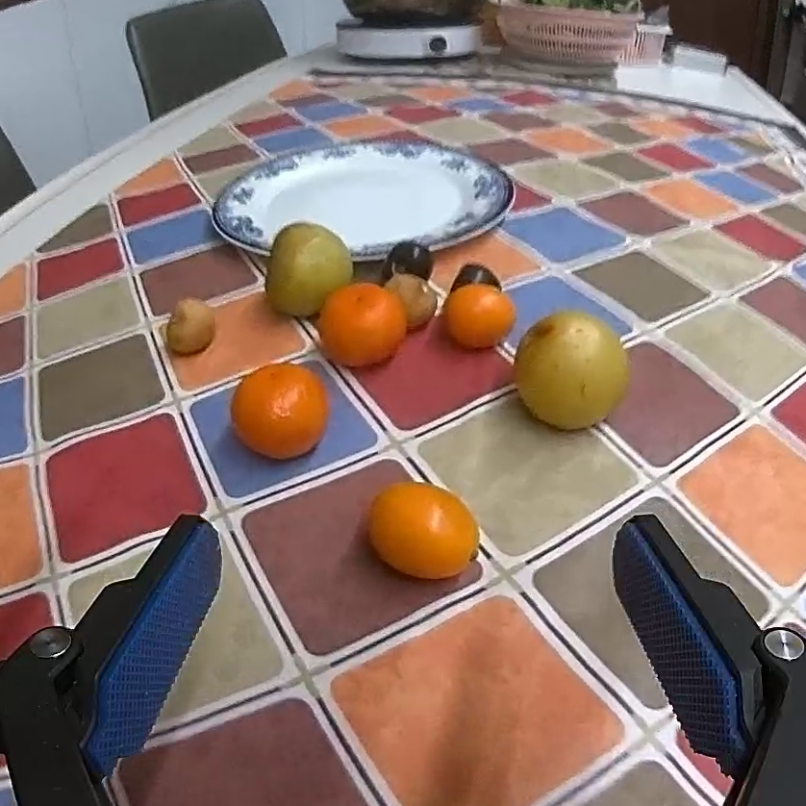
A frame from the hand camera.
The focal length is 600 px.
Seen from the camera, does reaching the hotplate at [405, 40] from its left put the hand between the yellow pear at [569, 370] and the hotplate at [405, 40]? Answer: No
If you were moving the yellow pear at [569, 370] instead, would you move it right or left, as the camera sees it, to put it dead centre? Answer: Left
If the wrist camera rolled 180 degrees about its lens axis, on which side of the small brown fruit at [189, 327] would the green pear at [310, 269] appear, right or left? Answer: Left
Moving straight from the camera at a steady speed, which of the hotplate at [405, 40] or the yellow pear at [569, 370] would be reached sooner? Answer: The yellow pear
